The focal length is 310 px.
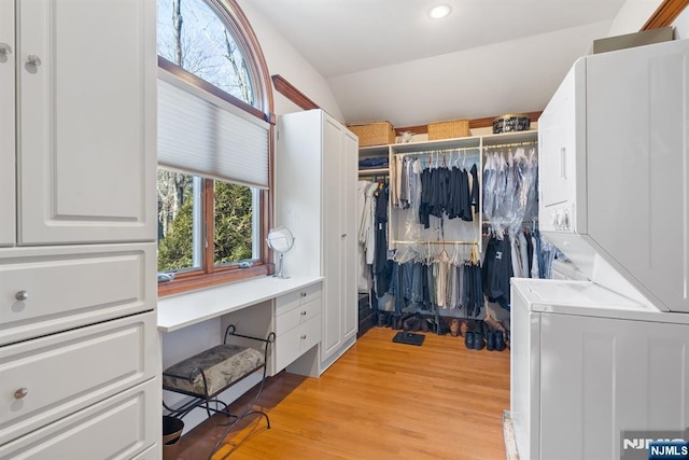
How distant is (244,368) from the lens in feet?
5.43

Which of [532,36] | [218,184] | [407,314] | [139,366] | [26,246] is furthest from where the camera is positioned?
[407,314]

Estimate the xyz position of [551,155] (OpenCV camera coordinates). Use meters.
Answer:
(1.03, -0.37, 1.56)

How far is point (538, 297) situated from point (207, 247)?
1.89m

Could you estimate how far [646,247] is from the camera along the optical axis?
111cm

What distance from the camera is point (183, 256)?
6.43ft

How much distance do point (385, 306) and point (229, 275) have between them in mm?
2309

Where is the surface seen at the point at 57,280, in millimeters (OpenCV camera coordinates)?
(-830, 146, 903)

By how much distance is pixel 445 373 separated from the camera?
2.54m

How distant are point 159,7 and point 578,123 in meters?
2.29

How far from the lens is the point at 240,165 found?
2.26m

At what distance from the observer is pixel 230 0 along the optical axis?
2.19 meters

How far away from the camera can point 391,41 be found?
281 centimetres

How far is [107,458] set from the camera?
1.01 metres

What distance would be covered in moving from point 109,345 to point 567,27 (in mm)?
3743

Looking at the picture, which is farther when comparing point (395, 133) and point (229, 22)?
point (395, 133)

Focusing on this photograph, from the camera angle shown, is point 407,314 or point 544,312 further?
point 407,314

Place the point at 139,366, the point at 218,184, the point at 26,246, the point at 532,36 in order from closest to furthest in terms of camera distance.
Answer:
the point at 26,246
the point at 139,366
the point at 218,184
the point at 532,36

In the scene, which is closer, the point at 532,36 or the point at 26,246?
the point at 26,246

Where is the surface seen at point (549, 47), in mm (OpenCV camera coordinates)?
(1851, -1642, 2818)

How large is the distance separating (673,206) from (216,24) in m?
2.74

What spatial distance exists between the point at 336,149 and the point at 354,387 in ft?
6.23

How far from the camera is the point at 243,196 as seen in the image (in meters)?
2.42
